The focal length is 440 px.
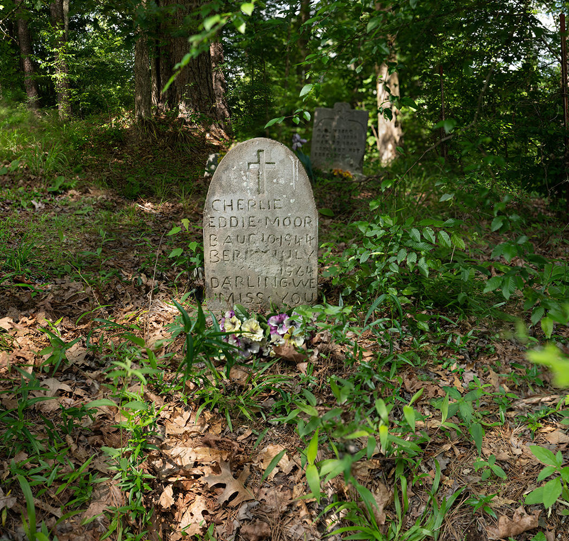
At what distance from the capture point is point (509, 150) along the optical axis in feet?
15.9

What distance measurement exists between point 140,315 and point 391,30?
2.41m

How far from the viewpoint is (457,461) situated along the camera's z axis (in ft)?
7.29

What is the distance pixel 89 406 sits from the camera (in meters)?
2.09

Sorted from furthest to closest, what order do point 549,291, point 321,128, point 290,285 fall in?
point 321,128 > point 290,285 > point 549,291

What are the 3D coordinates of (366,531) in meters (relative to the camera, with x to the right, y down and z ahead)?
(0.35, 1.11, 1.87)

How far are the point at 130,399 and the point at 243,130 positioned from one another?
5.55 meters

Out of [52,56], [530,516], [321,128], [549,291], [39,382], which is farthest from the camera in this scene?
[321,128]

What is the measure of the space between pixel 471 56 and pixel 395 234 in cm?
191

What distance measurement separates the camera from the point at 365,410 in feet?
7.70

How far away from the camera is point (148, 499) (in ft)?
6.41

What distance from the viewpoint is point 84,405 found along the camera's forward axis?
221 centimetres

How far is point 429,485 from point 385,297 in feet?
3.75

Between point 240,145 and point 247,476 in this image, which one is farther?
point 240,145

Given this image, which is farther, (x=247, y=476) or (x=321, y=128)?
(x=321, y=128)

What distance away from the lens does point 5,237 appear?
13.0ft

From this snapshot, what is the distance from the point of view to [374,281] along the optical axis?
3072 mm

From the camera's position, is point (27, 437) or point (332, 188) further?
point (332, 188)

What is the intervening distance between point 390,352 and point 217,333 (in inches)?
42.3

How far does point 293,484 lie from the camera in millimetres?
2124

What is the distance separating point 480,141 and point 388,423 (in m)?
1.60

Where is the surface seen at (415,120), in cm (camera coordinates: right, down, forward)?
(277, -317, 931)

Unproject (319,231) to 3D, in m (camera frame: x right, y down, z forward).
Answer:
(0.38, -0.42, 4.74)
